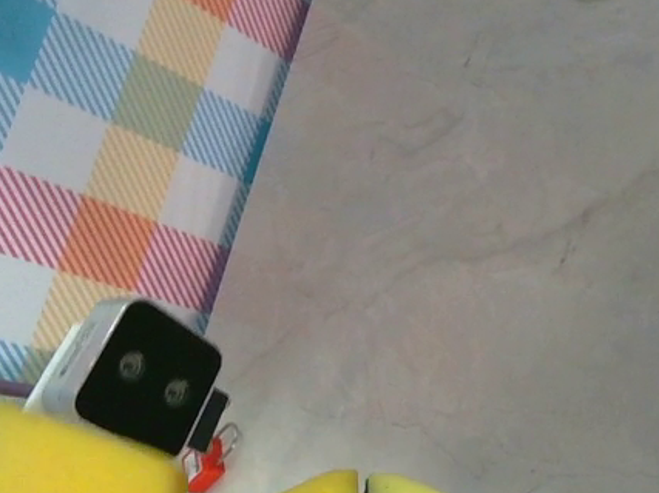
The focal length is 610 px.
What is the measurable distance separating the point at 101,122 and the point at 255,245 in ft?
0.727

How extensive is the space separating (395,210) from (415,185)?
0.085 ft

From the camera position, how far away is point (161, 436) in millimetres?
188

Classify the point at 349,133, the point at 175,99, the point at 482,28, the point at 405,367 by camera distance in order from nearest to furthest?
the point at 405,367
the point at 482,28
the point at 349,133
the point at 175,99

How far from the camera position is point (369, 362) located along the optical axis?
45.7cm

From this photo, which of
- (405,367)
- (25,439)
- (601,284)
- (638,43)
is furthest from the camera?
(405,367)

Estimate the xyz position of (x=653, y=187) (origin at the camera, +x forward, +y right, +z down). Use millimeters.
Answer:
(321, 175, -32)

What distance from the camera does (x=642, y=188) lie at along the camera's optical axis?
326mm

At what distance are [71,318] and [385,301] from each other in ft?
1.285

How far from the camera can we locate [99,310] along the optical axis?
0.196 metres

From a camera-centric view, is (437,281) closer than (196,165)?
Yes

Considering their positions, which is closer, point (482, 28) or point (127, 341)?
point (127, 341)

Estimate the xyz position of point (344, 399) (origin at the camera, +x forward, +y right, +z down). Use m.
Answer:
(0.464, 0.012, 0.119)

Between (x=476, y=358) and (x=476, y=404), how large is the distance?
29 millimetres

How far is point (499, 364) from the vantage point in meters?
0.362

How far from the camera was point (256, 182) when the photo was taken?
71.8 cm

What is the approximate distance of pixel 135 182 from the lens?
28.05 inches

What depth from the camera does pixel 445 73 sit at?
502 mm

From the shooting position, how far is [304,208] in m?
0.612

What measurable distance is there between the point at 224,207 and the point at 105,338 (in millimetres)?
604

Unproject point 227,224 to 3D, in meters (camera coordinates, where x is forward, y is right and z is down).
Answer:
(0.780, -0.129, -0.028)

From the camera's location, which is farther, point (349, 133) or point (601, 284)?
point (349, 133)

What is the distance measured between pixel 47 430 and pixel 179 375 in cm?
10.4
